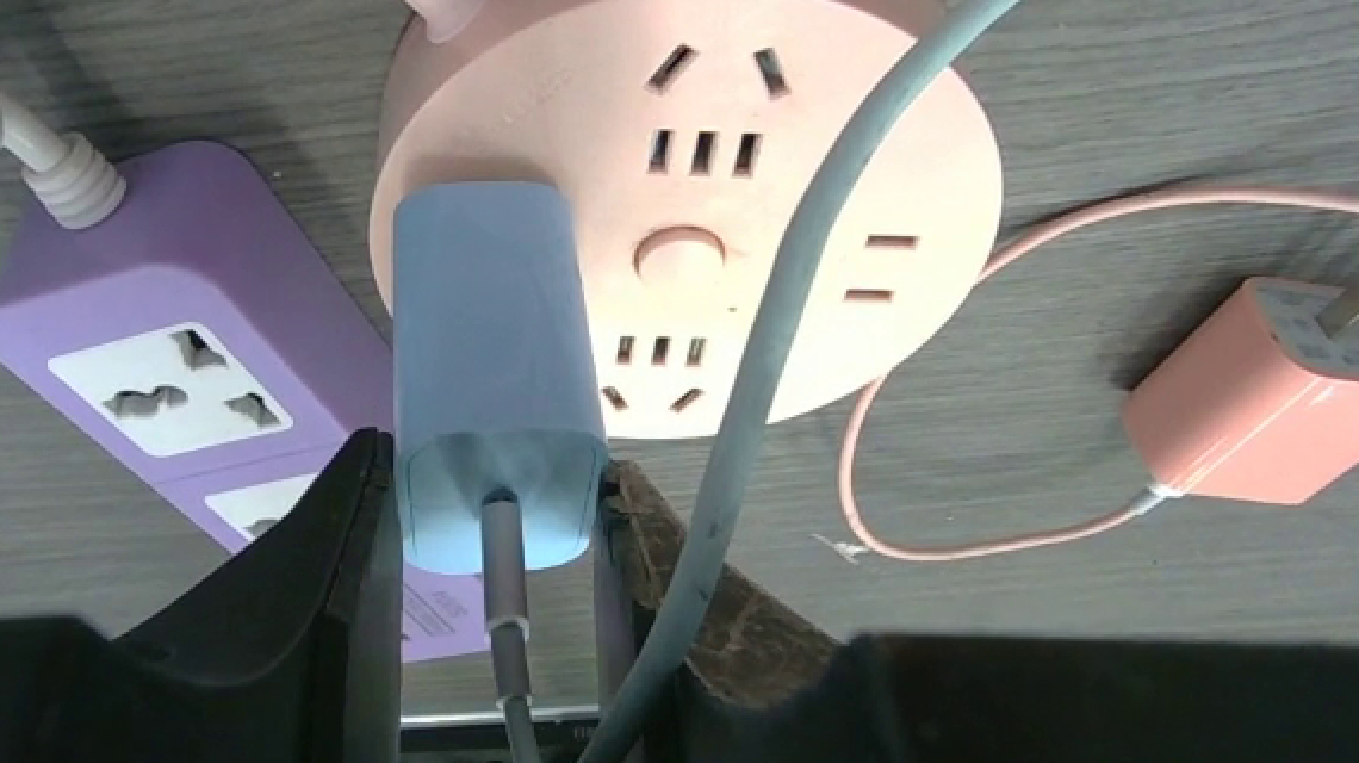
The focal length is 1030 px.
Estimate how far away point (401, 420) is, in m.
0.13
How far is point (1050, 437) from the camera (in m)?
0.26
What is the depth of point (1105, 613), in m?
0.34
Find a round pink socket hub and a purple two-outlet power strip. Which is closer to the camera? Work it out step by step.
Round pink socket hub: pixel (704, 15), depth ≈ 13.3 cm
Purple two-outlet power strip: pixel (170, 320), depth ≈ 17.6 cm
Depths: 13.3 < 17.6
Closer to the camera: round pink socket hub
